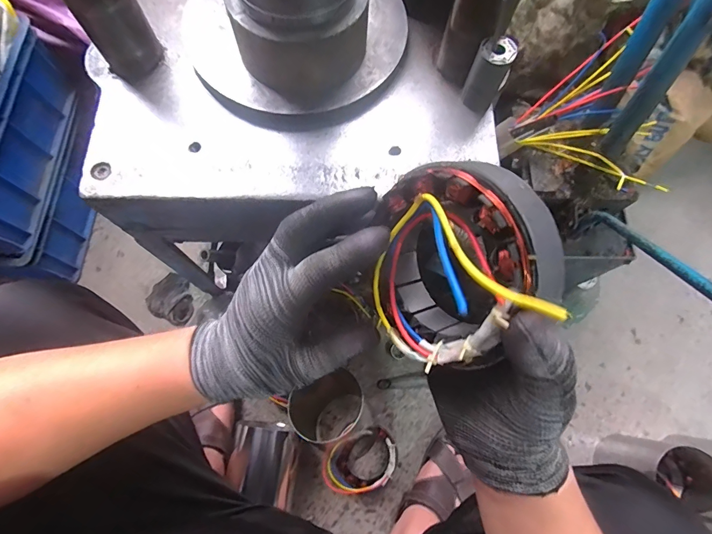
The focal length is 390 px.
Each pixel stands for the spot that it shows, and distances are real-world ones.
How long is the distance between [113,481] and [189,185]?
1.014 feet

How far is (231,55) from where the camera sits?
45.6 cm

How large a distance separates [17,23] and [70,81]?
127 mm

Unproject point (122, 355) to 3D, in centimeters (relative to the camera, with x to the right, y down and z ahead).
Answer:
(-17.5, 6.6, 29.1)

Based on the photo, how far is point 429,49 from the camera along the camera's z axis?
49.2cm

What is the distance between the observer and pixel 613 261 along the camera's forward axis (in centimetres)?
62.0

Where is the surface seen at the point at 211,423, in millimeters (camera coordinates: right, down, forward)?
(-264, 285, 707)

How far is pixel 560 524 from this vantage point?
0.232 metres

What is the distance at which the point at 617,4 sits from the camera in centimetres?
51.0

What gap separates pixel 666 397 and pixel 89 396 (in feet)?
3.285

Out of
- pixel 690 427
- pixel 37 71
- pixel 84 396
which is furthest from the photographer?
pixel 690 427

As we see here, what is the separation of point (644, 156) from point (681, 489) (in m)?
0.656

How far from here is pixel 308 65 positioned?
396mm

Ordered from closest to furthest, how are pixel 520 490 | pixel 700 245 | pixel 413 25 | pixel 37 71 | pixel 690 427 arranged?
pixel 520 490 → pixel 413 25 → pixel 37 71 → pixel 690 427 → pixel 700 245

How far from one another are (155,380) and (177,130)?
296 mm

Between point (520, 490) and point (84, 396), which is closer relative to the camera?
point (520, 490)

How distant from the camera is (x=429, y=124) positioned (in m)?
0.460

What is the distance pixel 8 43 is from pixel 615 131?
0.952 m

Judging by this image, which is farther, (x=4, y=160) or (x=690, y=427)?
(x=690, y=427)

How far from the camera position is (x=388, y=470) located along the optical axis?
0.701 metres

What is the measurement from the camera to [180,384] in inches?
11.11

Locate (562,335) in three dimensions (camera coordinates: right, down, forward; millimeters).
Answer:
(436, 143, 816)
